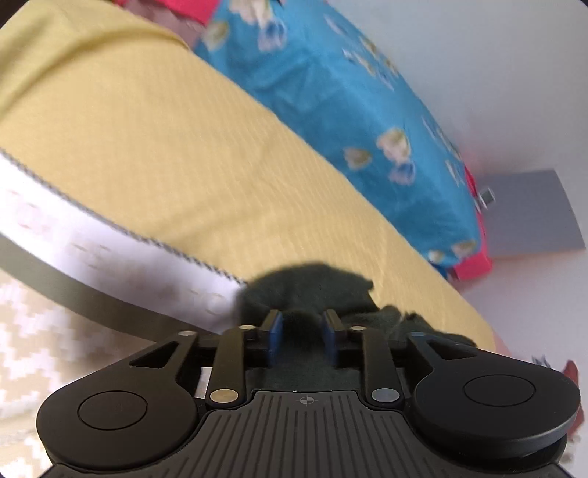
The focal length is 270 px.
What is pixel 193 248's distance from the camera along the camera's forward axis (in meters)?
0.212

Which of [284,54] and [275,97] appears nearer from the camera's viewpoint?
[284,54]

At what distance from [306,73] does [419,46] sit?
34.32 inches

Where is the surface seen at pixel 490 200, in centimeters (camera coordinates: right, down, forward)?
(99.8, -26.8, 121.7)

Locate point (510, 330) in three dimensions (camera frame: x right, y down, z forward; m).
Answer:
(0.987, 0.381, 1.005)

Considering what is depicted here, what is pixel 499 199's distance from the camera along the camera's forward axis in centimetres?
123.8

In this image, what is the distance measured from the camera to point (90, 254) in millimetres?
157

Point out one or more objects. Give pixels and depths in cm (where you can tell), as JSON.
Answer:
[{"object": "yellow bedspread", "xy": [165, 147], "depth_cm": 20.8}, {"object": "blue flowered quilt", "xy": [349, 92], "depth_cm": 63.2}, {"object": "beige zigzag blanket", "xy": [37, 331]}, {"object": "dark green knitted garment", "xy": [312, 287], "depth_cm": 26.7}]

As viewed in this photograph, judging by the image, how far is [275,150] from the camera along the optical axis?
0.979 feet

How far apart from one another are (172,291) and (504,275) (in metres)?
1.479

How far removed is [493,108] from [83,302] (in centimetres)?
174.5

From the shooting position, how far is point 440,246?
3.488ft

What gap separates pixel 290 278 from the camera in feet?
0.839

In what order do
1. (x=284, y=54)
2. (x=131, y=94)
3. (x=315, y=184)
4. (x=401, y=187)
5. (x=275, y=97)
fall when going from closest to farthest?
(x=131, y=94)
(x=315, y=184)
(x=284, y=54)
(x=275, y=97)
(x=401, y=187)

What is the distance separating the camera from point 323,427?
0.169ft

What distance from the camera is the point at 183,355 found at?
0.079m

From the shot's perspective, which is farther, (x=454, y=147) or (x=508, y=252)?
(x=454, y=147)

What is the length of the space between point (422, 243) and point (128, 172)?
42.76 inches
